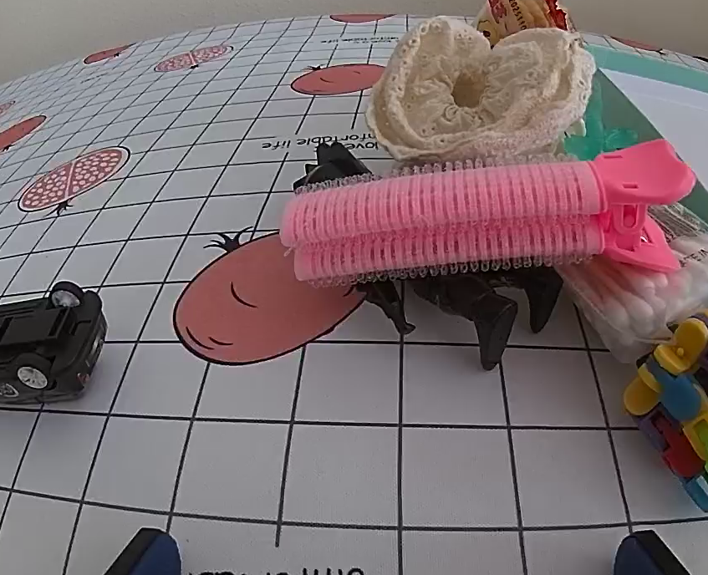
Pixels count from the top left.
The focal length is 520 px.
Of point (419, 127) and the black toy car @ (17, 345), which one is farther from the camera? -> point (419, 127)
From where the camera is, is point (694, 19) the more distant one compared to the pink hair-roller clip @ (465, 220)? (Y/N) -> Y.
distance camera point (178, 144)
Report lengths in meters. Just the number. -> 0.247
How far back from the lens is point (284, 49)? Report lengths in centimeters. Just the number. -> 36.3
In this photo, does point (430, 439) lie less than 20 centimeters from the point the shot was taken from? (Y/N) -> Y.
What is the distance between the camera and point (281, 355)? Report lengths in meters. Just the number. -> 0.137
